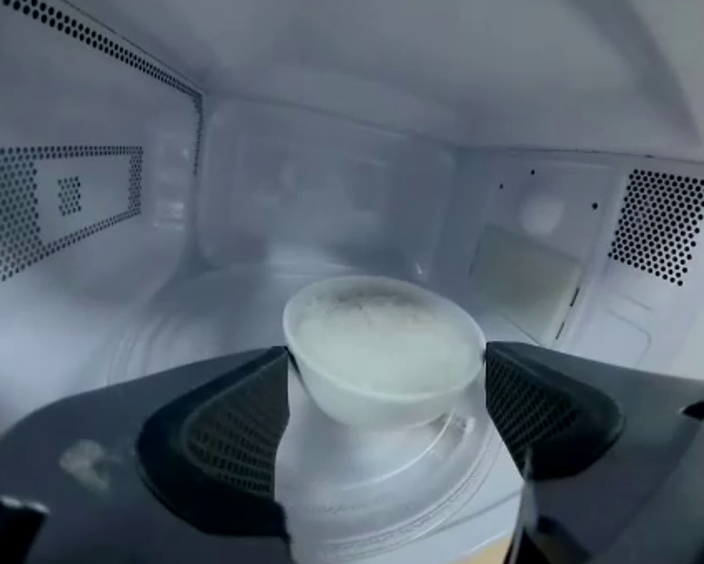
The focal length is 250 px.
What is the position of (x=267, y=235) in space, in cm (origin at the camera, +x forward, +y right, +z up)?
(24.6, -8.6, 4.5)

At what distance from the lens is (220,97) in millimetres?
186

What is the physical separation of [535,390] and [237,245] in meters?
0.255

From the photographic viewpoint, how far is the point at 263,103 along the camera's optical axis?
19.5cm

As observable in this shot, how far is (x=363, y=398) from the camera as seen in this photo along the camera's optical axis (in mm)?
77

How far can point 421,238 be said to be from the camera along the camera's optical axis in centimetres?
28.2

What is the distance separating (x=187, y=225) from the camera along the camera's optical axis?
219 mm

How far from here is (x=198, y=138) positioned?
0.652 feet

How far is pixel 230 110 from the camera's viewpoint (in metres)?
0.193

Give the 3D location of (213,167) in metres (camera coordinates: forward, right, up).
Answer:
(0.211, -0.136, 0.103)

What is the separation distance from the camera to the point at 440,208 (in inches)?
10.57
